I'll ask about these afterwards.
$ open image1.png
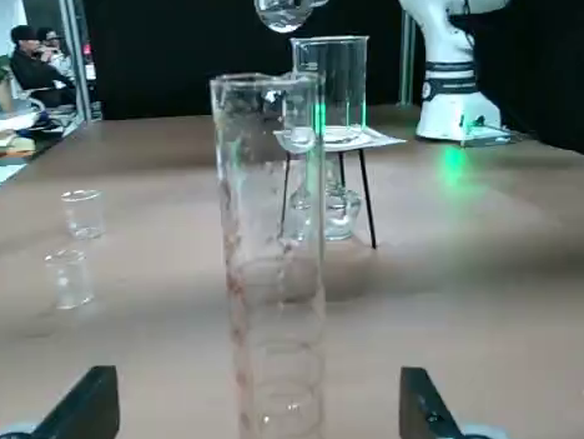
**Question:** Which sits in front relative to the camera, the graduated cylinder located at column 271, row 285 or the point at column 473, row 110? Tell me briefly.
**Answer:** The graduated cylinder located at column 271, row 285.

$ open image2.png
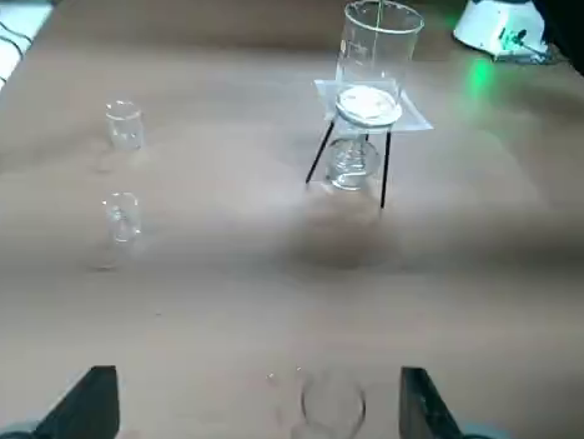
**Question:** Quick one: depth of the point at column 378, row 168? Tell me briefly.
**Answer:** Roughly 75.0 centimetres.

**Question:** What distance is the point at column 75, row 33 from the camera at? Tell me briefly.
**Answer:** Around 98.7 centimetres.

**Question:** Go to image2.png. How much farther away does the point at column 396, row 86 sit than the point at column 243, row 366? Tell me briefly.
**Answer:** Something like 12.0 centimetres.

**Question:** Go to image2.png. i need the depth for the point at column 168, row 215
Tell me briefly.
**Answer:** About 63.3 centimetres from the camera.

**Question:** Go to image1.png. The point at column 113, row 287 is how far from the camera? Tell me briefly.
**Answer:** The camera is 52.9 centimetres from the point at column 113, row 287.

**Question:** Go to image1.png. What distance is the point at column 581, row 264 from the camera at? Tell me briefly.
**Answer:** I'd estimate 54.0 centimetres.

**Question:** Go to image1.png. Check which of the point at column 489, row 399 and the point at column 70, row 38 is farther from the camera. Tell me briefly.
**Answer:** That would be the point at column 70, row 38.

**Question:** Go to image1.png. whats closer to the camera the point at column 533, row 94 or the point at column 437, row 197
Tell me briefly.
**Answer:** It's the point at column 437, row 197.

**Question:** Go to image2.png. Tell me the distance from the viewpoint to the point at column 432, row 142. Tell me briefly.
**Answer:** 82.6 centimetres.

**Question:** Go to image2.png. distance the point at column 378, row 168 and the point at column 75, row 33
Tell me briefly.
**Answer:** That's roughly 69.7 centimetres.

